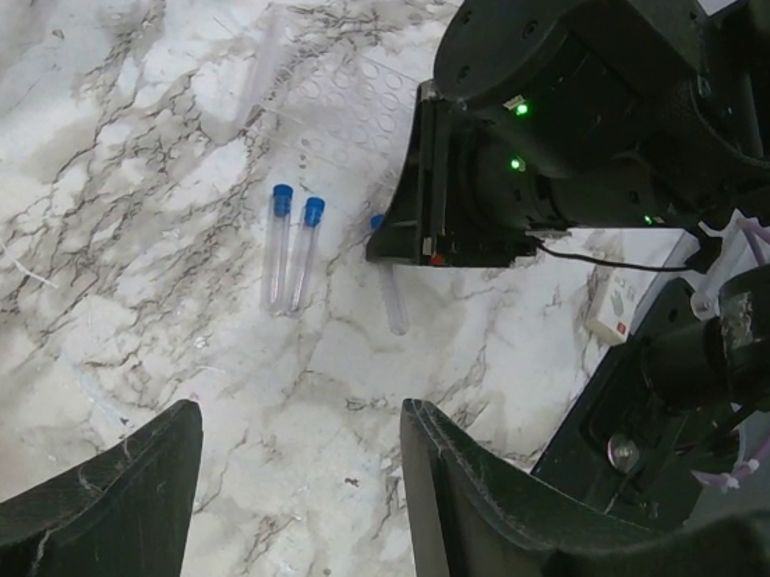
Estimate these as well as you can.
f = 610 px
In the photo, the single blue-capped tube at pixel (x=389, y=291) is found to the right of the gripper.
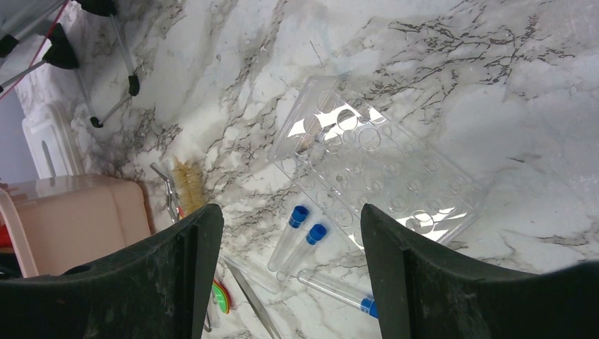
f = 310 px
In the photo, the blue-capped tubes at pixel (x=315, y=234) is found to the right of the gripper.
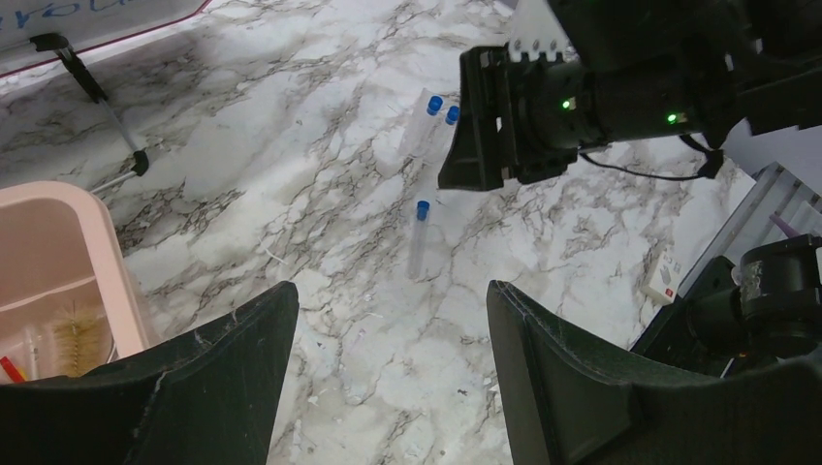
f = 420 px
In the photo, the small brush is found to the left of the gripper.
